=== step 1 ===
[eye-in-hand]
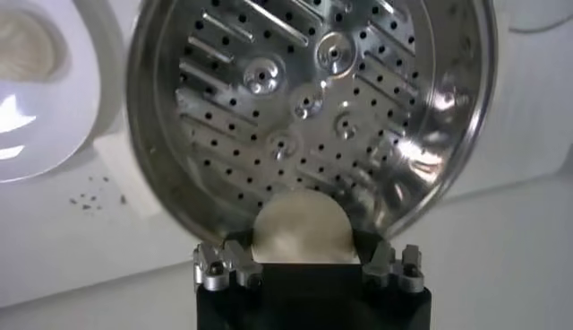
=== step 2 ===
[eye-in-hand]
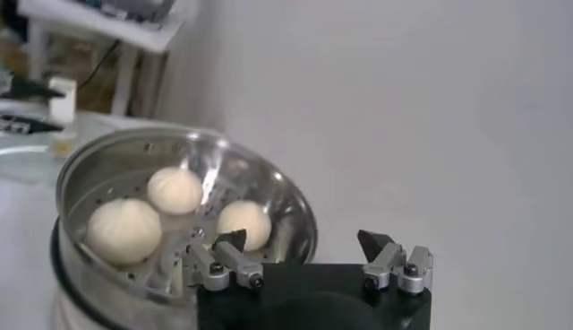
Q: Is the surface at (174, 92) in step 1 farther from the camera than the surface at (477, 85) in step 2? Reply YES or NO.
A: NO.
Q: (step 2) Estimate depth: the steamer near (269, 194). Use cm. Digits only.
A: 43.6
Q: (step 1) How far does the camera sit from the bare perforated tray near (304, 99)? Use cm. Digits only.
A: 29.6
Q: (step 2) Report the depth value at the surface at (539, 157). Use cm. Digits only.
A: 33.6
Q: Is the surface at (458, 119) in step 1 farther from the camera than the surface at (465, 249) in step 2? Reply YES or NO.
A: NO.
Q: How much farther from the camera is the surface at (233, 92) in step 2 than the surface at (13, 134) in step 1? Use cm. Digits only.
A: 65.2
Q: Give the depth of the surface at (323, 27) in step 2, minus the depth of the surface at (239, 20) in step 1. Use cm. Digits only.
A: 39.0
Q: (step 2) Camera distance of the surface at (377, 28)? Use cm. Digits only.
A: 52.3
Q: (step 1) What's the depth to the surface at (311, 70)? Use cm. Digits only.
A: 28.4
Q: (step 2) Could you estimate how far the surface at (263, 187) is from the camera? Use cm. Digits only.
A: 44.1
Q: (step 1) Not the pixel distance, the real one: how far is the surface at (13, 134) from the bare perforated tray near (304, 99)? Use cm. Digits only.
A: 38.4
